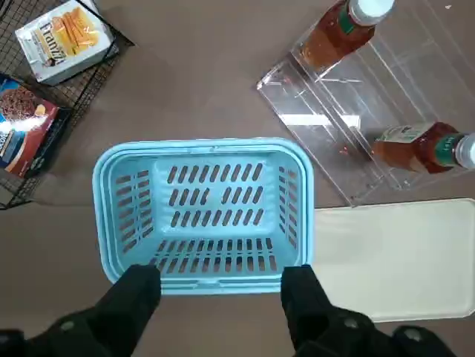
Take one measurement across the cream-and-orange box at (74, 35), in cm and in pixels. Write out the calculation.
Physical size ≈ 16.0 cm
Edges: (27, 62), (102, 21)
Size in pixels = √((102 − 27)² + (62 − 21)²) = 85 px
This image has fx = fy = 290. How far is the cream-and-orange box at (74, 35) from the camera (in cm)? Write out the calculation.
Depth = focal length × physical size / size in pixels = 290 × 16.0 / 85 = 54.6 cm
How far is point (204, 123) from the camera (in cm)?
57.8
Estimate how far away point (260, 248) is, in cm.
55.0
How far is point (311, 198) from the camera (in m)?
0.416
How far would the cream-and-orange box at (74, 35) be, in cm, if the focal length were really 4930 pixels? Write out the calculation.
Depth = focal length × physical size / size in pixels = 4930 × 16.0 / 85 = 928.0 cm
